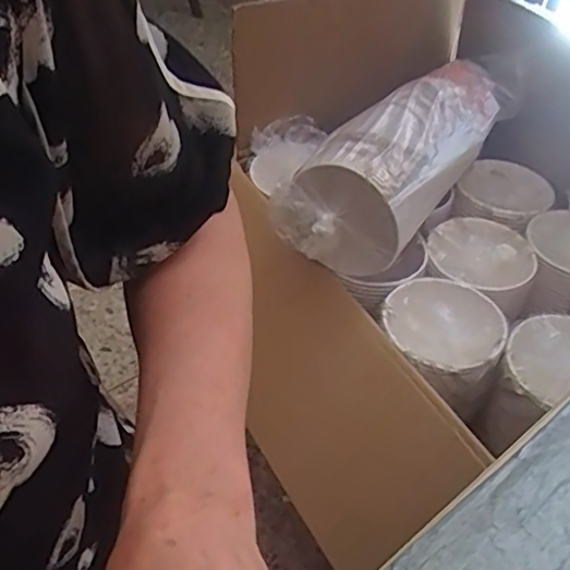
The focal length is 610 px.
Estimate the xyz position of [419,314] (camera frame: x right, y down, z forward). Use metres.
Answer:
(0.183, 0.040, 0.825)

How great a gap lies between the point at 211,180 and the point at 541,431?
307 mm

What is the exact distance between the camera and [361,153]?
748mm

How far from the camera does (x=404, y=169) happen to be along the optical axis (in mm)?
762

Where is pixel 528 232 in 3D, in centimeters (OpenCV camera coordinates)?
(37.7, -8.1, 94.3)

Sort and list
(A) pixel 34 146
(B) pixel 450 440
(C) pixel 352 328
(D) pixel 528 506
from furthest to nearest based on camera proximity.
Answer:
(C) pixel 352 328
(B) pixel 450 440
(D) pixel 528 506
(A) pixel 34 146

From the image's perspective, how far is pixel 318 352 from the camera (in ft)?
2.570

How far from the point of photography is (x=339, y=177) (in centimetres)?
74.2

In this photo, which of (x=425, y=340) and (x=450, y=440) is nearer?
(x=450, y=440)

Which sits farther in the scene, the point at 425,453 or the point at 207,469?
the point at 425,453

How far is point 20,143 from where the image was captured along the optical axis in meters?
0.226

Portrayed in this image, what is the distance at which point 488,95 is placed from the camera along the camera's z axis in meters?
0.877

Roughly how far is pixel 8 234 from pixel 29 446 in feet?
0.278

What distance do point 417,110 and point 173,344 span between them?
0.644 m

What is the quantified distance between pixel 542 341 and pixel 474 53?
50.1cm

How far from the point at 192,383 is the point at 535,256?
74.3cm

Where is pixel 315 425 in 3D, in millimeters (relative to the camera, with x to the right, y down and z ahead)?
(40, 182, 778)

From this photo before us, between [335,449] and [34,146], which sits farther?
[335,449]

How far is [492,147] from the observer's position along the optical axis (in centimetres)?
109.7

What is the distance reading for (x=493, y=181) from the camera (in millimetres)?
1005

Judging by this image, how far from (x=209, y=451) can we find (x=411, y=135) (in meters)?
0.617

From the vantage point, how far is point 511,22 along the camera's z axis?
0.960m

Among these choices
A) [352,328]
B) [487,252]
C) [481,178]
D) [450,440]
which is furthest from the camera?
[481,178]
